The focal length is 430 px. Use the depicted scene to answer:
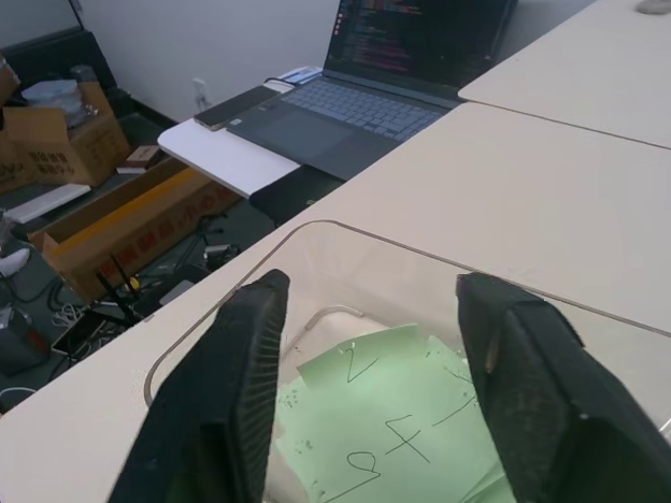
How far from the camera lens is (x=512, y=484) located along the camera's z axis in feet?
0.243

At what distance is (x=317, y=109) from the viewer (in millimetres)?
700

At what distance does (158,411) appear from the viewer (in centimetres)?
6.2

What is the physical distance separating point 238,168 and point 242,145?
0.062 meters

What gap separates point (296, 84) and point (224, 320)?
31.48 inches

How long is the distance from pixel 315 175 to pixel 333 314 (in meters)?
0.363

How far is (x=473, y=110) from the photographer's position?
0.367 meters

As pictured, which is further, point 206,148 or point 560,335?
point 206,148

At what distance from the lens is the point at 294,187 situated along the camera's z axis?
1.861 feet

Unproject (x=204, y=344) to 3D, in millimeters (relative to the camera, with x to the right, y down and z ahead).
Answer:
(-21, 15, 70)

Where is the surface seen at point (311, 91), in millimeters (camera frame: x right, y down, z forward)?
(-43, -288, 759)

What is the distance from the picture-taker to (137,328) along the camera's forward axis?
0.749ft

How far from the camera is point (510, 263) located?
0.739 feet

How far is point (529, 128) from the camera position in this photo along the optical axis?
1.080 ft

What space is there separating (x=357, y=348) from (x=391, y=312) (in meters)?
0.061

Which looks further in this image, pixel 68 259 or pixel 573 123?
pixel 68 259

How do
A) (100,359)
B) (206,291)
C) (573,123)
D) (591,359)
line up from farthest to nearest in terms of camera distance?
(573,123), (206,291), (100,359), (591,359)

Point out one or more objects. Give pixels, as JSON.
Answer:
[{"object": "green note", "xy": [402, 421]}, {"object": "clear box", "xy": [348, 238]}]
